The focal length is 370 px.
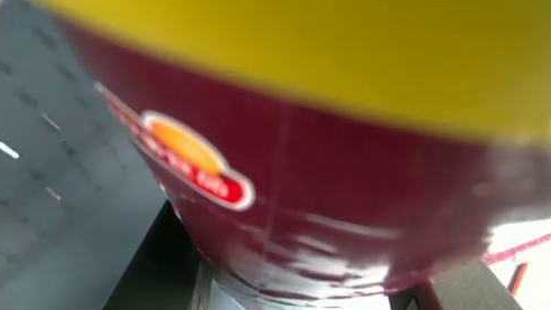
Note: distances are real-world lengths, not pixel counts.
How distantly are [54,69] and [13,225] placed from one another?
111 millimetres

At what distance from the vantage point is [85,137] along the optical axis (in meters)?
0.247

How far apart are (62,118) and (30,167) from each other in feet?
0.120

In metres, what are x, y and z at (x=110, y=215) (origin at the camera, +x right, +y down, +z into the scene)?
(-0.128, 0.047, 0.281)

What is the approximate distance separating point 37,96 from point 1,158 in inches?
1.61

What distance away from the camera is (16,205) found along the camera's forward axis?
229mm

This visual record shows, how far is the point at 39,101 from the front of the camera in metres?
0.205

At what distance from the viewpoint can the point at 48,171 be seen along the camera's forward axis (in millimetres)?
236

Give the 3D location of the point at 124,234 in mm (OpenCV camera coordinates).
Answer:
(-113, 60, 274)

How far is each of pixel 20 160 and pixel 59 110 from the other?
3.8cm

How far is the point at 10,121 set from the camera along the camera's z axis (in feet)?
0.647

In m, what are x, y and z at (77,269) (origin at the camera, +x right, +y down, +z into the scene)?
(-0.141, 0.082, 0.257)

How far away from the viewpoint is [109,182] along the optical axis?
289mm

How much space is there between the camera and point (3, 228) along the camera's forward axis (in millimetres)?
230

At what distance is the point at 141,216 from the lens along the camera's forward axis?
283 millimetres

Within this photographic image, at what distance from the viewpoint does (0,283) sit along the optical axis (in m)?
0.249
